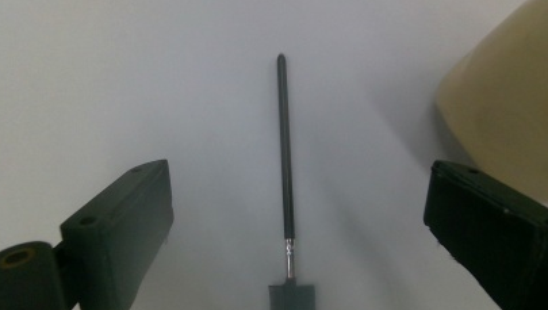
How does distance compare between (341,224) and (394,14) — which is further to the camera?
(394,14)

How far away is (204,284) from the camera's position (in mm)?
167

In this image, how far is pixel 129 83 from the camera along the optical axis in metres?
0.193

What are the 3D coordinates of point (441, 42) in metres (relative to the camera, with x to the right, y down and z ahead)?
(0.105, -0.070, 0.182)

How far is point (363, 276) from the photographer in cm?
16.1

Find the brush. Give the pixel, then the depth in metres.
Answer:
[287, 182], 0.172 metres

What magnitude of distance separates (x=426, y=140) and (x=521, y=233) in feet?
0.385

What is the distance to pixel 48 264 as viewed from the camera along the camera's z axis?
0.056m

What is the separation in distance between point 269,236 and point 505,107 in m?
0.128

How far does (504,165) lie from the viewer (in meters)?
0.140

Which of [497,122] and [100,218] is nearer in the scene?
[100,218]

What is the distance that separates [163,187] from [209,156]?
0.295 feet

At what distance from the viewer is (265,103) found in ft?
0.602

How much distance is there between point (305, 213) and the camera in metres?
0.170

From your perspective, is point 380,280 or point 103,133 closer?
point 380,280

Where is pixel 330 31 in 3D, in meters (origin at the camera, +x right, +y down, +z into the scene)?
(0.037, -0.080, 0.189)

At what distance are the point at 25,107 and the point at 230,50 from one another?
5.72 inches

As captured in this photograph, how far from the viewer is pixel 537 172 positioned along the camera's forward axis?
12.4 centimetres
